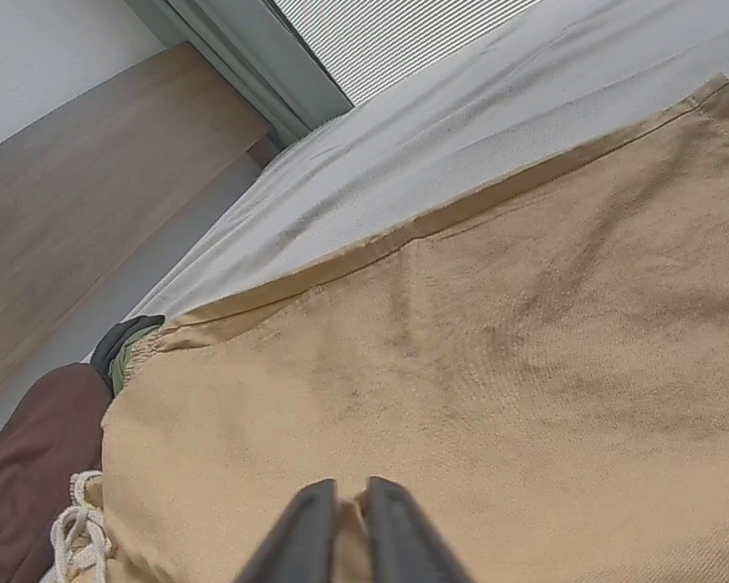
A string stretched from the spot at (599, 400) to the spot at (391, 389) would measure 3.7 inches.
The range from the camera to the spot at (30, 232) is 29.7 inches.
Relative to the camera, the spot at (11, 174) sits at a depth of 29.1 inches.
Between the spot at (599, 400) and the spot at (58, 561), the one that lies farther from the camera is the spot at (58, 561).
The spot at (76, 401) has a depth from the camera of 15.4 inches.
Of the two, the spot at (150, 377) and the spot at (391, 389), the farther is the spot at (150, 377).
